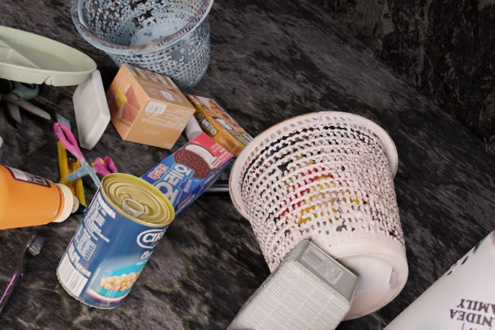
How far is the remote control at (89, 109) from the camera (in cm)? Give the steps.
Edge pixels: (96, 69), (87, 149)
Physical span across the line of sight ≈ 11.1 cm
Span in pixels = √((96 - 87)² + (149 - 69)²) = 81 px
Focal length ≈ 690 px
Distance from the camera = focal length · physical span / span in pixels = 690 · 11.1 / 81 = 94.6 cm
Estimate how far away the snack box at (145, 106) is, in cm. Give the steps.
Edge pixels: (108, 90), (184, 128)
Physical span across the line of sight ≈ 12.8 cm
Span in pixels = √((184 - 108)² + (128 - 90)²) = 85 px
Distance from the camera = focal length · physical span / span in pixels = 690 · 12.8 / 85 = 103.9 cm
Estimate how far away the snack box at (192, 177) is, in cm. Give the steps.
Edge pixels: (162, 193), (218, 144)
Physical span across the line of sight ≈ 9.3 cm
Span in pixels = √((218 - 162)² + (193 - 144)²) = 74 px
Distance from the camera = focal length · physical span / span in pixels = 690 · 9.3 / 74 = 86.7 cm
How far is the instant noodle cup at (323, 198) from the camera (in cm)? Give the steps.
Edge pixels: (267, 201), (380, 201)
Physical span across the line of sight ≈ 17.4 cm
Span in pixels = 380 - 267 = 113 px
Distance from the camera = focal length · physical span / span in pixels = 690 · 17.4 / 113 = 106.2 cm
